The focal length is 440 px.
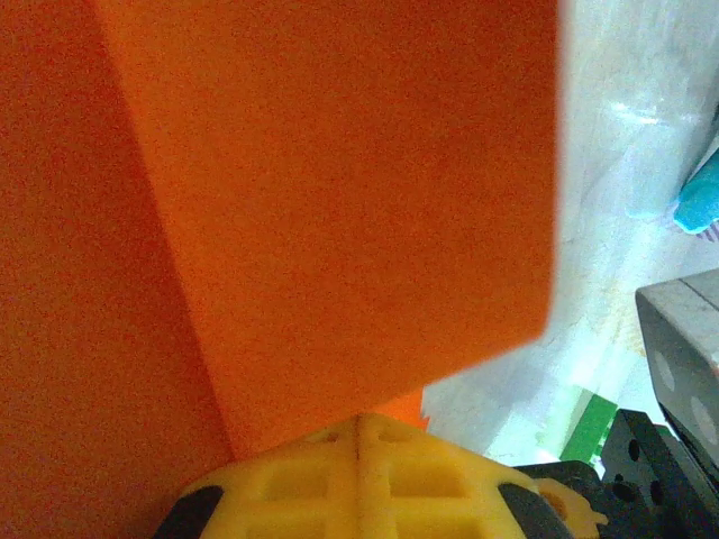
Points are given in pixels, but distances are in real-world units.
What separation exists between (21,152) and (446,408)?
122 mm

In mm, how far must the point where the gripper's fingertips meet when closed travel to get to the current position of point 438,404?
42

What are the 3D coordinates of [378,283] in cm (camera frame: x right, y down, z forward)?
(0.4, 0.2, 7.9)

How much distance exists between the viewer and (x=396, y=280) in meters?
0.083

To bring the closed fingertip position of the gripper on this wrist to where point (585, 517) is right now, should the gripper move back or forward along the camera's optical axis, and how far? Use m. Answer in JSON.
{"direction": "forward", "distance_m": 0.026}

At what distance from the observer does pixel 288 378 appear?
0.070 metres

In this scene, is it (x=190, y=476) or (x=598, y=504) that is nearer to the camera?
(x=190, y=476)

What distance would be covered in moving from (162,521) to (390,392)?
5.1 cm

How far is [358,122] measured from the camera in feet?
0.210

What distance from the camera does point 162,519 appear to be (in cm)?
6.1

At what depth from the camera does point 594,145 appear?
143 millimetres

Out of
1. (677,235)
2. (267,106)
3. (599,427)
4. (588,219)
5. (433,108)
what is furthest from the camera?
(677,235)

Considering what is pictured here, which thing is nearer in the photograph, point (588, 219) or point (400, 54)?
point (400, 54)

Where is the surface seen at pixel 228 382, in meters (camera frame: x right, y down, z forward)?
(-0.018, 0.016, 0.062)

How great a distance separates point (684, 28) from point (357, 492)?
0.208m

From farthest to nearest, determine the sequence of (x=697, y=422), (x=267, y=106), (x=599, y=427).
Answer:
1. (x=599, y=427)
2. (x=697, y=422)
3. (x=267, y=106)

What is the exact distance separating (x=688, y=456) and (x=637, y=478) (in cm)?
1.7

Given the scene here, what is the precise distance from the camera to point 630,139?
0.172 metres

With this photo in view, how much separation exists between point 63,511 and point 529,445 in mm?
250

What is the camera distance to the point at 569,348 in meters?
0.230

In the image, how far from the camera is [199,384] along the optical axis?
0.192ft

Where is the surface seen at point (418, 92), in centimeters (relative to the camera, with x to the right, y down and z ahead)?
(1.0, -2.9, 7.0)

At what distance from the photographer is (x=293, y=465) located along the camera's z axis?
2.77 inches

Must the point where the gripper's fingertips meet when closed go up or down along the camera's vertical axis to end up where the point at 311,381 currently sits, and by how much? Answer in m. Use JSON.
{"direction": "up", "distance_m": 0.017}

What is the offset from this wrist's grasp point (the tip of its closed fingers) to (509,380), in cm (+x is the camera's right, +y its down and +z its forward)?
(6.0, 0.7, 7.7)

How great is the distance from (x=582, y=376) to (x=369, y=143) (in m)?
0.290
